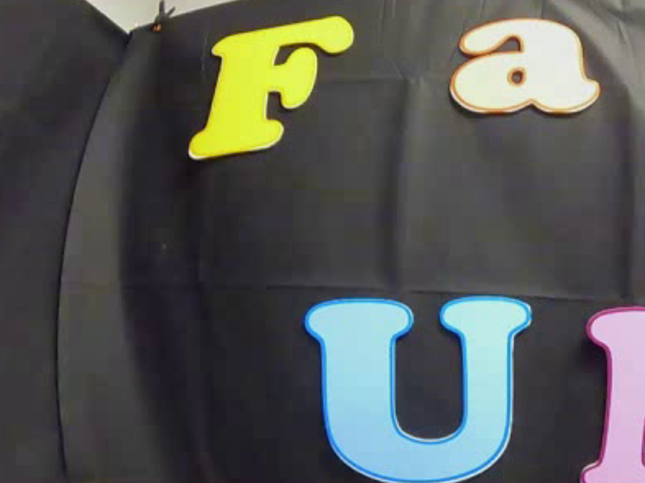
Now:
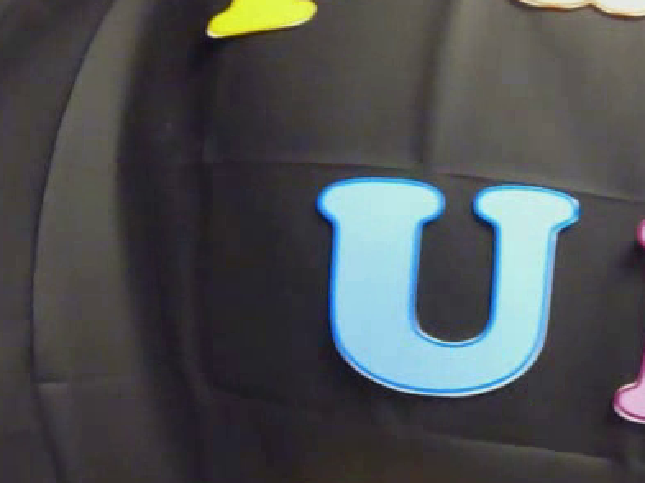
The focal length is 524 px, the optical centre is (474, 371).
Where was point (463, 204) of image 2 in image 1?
[430, 318]
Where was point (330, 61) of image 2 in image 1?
[302, 183]
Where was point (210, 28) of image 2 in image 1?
[191, 149]
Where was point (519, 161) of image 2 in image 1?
[476, 271]
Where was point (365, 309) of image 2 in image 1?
[354, 416]
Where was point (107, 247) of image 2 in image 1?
[122, 359]
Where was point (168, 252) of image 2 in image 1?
[177, 363]
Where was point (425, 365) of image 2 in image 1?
[411, 461]
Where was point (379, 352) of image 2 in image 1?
[370, 452]
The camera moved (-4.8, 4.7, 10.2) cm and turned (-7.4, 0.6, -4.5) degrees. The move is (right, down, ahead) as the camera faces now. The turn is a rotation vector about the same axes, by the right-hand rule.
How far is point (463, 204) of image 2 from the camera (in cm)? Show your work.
In image 1: (430, 318)
Lens distortion: too large to triangulate
Estimated depth ≈ 64.2 cm
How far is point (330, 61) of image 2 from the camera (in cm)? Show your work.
In image 1: (302, 183)
Lens distortion: too large to triangulate
Estimated depth ≈ 60.9 cm
